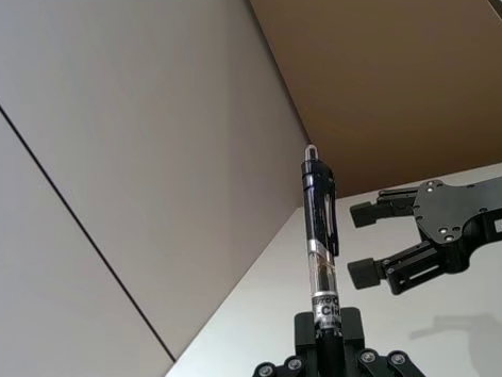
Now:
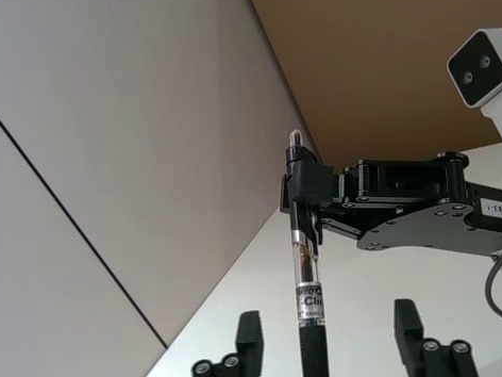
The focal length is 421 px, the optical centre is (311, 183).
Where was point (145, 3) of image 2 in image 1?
[159, 28]
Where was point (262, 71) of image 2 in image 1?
[269, 91]
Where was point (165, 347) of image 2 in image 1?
[173, 361]
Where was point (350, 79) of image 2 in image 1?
[355, 98]
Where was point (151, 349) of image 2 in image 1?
[159, 363]
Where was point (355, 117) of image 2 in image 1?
[360, 135]
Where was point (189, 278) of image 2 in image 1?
[198, 292]
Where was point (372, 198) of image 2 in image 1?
moved
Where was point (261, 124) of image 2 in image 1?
[268, 142]
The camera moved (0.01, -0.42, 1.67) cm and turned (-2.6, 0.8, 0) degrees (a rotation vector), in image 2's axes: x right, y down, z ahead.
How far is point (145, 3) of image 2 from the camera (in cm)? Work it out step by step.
In image 1: (159, 28)
Lens distortion: small
Without the rotation = (159, 28) rotated by (2.6, -0.8, 0) degrees = (149, 5)
Parallax in x = 149 - 145 = 4 px, too small to triangulate
Depth ~ 58.8 cm
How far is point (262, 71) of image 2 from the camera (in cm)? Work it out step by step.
In image 1: (269, 91)
Lens distortion: small
Without the rotation = (269, 91) rotated by (2.6, -0.8, 0) degrees = (263, 71)
Parallax in x = 263 - 262 = 1 px, too small to triangulate
Depth ~ 80.0 cm
